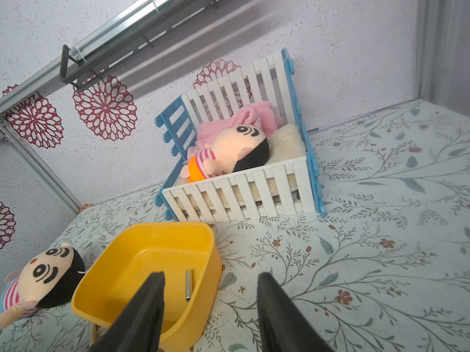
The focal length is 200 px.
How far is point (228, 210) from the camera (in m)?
0.393
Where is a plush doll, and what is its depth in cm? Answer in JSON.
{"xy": [40, 286], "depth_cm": 37.7}
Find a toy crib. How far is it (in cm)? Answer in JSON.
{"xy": [206, 201], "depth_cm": 39.0}
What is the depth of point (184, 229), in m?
0.360
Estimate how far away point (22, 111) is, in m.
0.683
